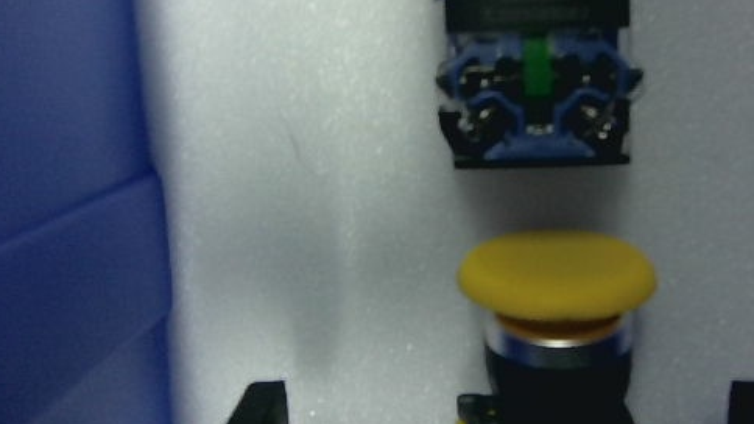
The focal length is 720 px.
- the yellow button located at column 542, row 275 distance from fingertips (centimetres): 3.7
